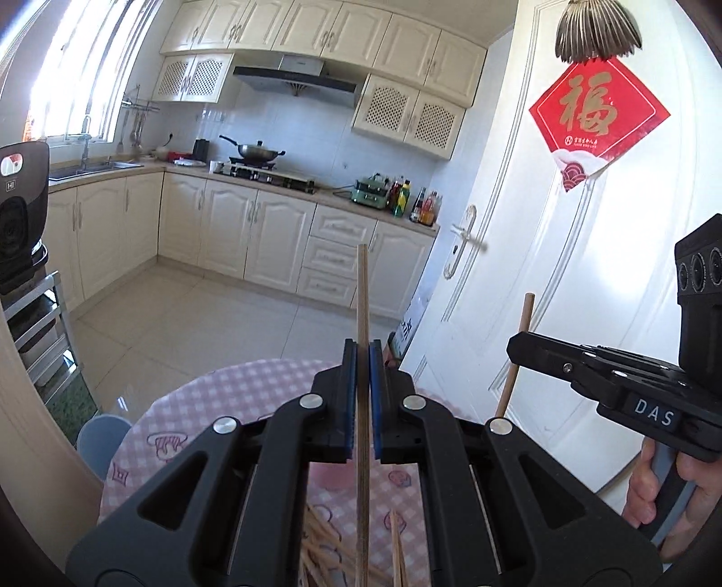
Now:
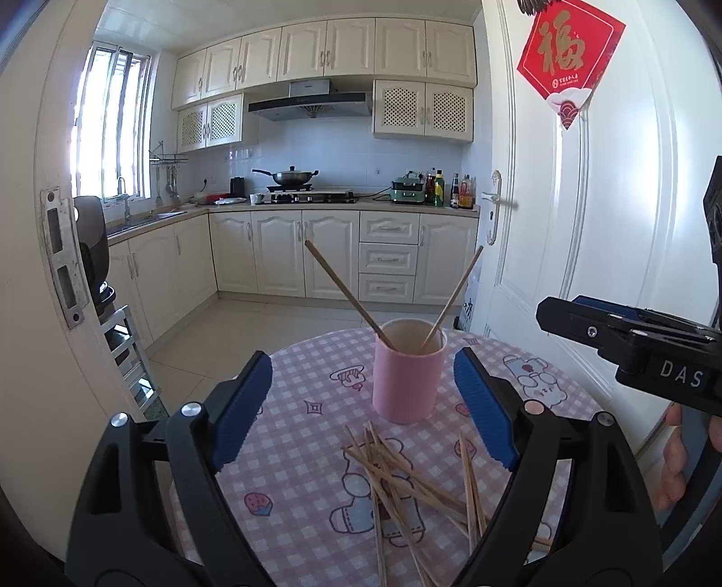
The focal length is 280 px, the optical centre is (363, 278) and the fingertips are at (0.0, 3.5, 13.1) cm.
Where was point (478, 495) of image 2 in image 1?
[404, 570]
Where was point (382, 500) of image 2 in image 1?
[310, 571]
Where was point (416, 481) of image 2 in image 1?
[344, 553]
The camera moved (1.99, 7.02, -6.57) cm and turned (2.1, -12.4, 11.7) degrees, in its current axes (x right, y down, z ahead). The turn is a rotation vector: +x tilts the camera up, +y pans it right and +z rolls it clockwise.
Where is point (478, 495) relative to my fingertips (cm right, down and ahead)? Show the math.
Match in image 1: (404, 570)
Lens distortion: too large to triangulate
Estimated depth ≈ 19.0 cm
Right of the camera ≈ 11.0 cm
Down from the camera ≈ 20.9 cm
Offset = (right, down, depth) − fingertips = (11.0, 20.9, 19.0) − (0.0, 3.5, 13.1) = (11.0, 17.4, 5.9) cm
Between the fingers? no
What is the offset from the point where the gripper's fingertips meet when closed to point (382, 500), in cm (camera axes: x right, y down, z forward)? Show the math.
Match in image 1: (310, 571)
Lens distortion: too large to triangulate
Estimated depth ≈ 19.7 cm
Right of the camera ≈ 1.8 cm
Down from the camera ≈ 20.7 cm
Offset = (right, down, depth) − fingertips = (1.8, 20.7, 19.7) − (0.0, 3.5, 13.1) = (1.8, 17.2, 6.6) cm
Between the fingers? no
